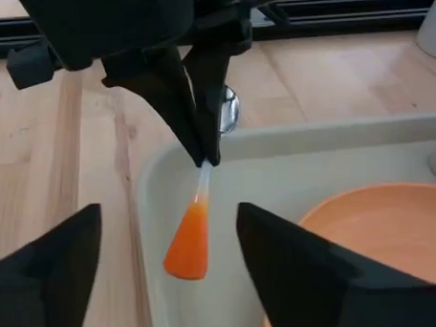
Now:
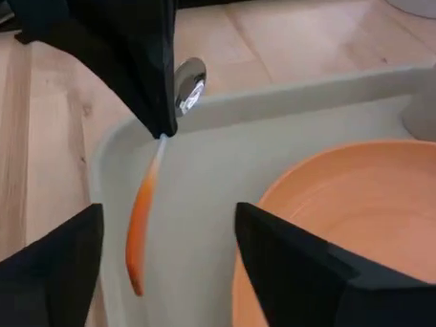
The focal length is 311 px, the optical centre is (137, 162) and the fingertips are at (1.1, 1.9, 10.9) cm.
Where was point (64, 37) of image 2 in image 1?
[139, 85]
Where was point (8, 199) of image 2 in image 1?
[61, 209]
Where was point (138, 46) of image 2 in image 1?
[199, 94]
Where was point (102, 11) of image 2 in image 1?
[173, 68]
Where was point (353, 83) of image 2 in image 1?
[383, 126]
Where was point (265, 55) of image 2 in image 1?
[298, 92]
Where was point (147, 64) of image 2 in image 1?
[204, 108]
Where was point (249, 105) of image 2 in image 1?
[283, 140]
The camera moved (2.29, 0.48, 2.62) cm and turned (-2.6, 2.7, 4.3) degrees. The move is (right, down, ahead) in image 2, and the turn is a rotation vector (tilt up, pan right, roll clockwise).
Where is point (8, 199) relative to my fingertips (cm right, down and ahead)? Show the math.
In image 1: (61, 209)
Lens distortion: small
Without the rotation = (61, 209) rotated by (2.6, -2.7, -4.3) degrees = (49, 201)
Disparity in x = 49 − 8 = 41 px
Pixels from centre = 49 − 137 = -88 px
Depth = (focal length × move right − pixels from centre × move ahead) ÷ disparity = (311 × 2.29 − (-88) × 2.62) ÷ 41 = (712.19 − (-230.56)) ÷ 41 = 942.75 ÷ 41 = 23.0 cm
Right of the camera = (x − centre x) × depth ÷ focal length = (8 − 137) × 23.0 ÷ 311 = -9.5 cm
Down from the camera = (y − centre y) × depth ÷ focal length = (199 − 162) × 23.0 ÷ 311 = 2.7 cm
Offset = (right, down, depth) − fingertips = (-9.5, 2.7, 23.0) − (1.1, 1.9, 10.9) = (-10.6, 0.8, 12.1) cm
Is that point where the fingertips would close? no
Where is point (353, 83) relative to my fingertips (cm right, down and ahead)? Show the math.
In image 1: (383, 126)
Lens distortion: small
Without the rotation = (383, 126) rotated by (2.6, -2.7, -4.3) degrees = (358, 96)
Disparity in y = 96 − 83 = 13 px
Pixels from centre = 96 − 162 = -66 px
Depth = (focal length × move down − pixels from centre × move ahead) ÷ disparity = (311 × 0.48 − (-66) × 2.62) ÷ 13 = (149.28 − (-172.92)) ÷ 13 = 322.2 ÷ 13 = 24.8 cm
Right of the camera ≈ 17.4 cm
Down from the camera ≈ -6.3 cm
Offset = (right, down, depth) − fingertips = (17.4, -6.3, 24.8) − (1.1, 1.9, 10.9) = (16.3, -8.2, 13.9) cm
Is that point where the fingertips would close? no
